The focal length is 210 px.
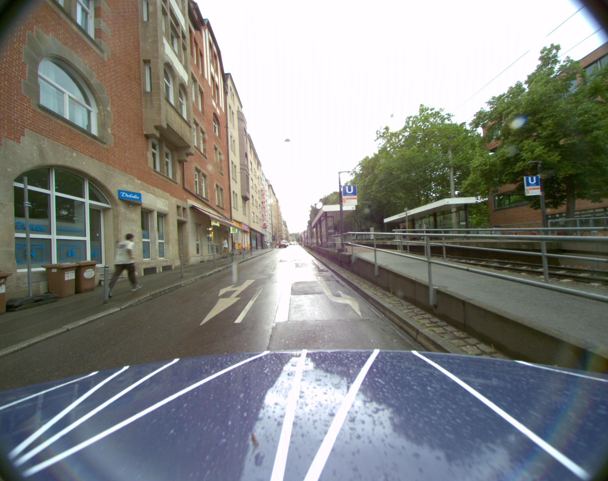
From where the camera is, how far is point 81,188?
8.66 metres

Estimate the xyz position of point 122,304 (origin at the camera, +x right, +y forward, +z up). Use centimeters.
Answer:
(-479, 560, -160)

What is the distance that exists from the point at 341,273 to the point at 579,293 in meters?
6.83

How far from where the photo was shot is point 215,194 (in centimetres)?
1850

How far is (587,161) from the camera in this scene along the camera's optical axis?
13570 mm

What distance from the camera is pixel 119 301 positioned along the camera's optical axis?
5.77 meters

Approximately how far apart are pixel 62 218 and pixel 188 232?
5.33 metres

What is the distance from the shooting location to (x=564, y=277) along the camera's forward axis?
7783 mm

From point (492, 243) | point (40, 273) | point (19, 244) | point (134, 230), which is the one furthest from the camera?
point (492, 243)

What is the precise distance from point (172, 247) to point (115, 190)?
13.5ft

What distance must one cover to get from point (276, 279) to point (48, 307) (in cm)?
657

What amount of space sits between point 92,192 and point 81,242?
1.87 meters

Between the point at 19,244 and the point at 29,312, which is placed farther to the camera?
the point at 19,244

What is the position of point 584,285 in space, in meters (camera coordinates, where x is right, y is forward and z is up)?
(8.38, 6.41, -1.28)

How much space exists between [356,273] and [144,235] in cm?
986

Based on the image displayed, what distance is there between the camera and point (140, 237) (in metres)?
9.35

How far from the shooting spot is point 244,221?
2848 cm

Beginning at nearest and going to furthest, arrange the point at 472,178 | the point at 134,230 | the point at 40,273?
the point at 40,273 → the point at 134,230 → the point at 472,178

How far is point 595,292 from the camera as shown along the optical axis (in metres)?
5.77

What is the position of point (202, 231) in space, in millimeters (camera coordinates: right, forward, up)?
(-7447, 15484, 808)

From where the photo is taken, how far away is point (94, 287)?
6822mm

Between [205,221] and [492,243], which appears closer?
[492,243]

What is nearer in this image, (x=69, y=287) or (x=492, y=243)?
(x=69, y=287)
